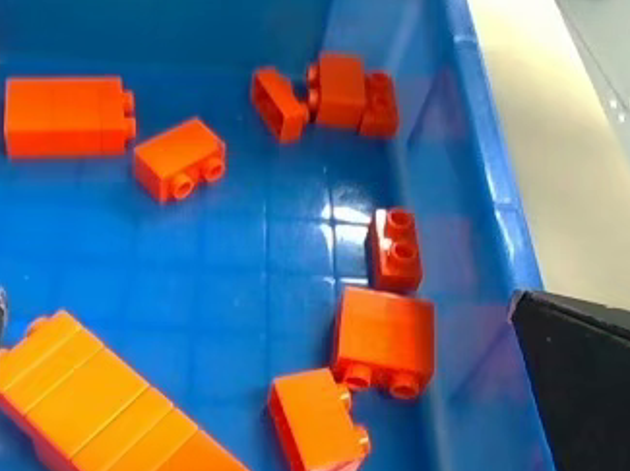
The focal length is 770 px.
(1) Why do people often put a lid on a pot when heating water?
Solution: A lid keeps the heat in, so the water boils sooner.
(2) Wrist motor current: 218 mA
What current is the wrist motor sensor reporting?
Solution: The wrist motor current is 218 mA.
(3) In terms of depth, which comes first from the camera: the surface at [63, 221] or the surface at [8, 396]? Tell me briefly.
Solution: The closer one is the surface at [8, 396].
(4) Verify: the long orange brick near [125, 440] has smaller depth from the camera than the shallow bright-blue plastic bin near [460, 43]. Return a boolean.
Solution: true
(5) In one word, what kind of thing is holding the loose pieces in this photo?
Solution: Bin
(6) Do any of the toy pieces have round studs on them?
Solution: Yes, several have round studs.
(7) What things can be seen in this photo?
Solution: Orange toy bricks, a blue bin, and a dark gripper part
